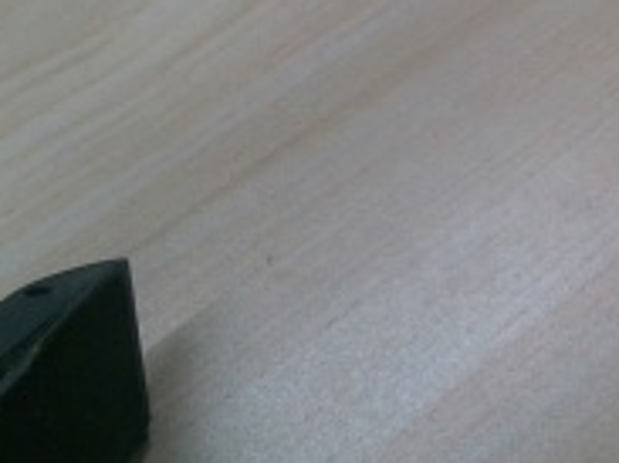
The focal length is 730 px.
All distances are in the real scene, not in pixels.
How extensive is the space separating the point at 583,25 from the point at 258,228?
0.07 metres

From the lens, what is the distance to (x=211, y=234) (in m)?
0.12

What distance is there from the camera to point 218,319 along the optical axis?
11.6cm

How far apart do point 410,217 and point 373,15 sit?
0.149ft

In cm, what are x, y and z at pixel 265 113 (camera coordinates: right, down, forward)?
(-0.7, -2.1, 13.3)

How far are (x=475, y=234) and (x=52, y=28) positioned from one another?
3.54 inches

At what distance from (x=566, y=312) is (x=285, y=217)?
48 mm

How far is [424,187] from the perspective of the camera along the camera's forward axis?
4.80 inches

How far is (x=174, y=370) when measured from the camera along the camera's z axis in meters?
0.11

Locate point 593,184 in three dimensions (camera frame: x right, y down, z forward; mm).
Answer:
(48, -8, 119)

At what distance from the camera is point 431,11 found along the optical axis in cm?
14.0

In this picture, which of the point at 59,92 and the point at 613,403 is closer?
the point at 613,403

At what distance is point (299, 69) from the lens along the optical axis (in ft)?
0.45

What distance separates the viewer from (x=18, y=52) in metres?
0.14

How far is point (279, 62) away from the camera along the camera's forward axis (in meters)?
0.14

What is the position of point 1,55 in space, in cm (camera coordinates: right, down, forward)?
(-5.6, -3.3, 14.5)

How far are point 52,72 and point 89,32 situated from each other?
0.43 inches

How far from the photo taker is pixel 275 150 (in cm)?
12.9
